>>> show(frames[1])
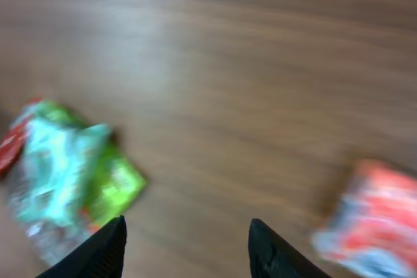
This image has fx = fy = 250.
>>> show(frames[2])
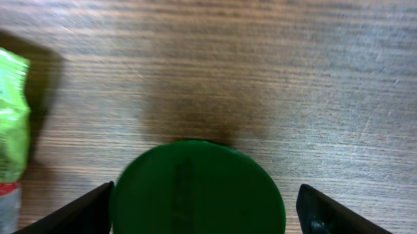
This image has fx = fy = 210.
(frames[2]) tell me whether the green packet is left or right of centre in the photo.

Left.

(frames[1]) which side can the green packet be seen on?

Left.

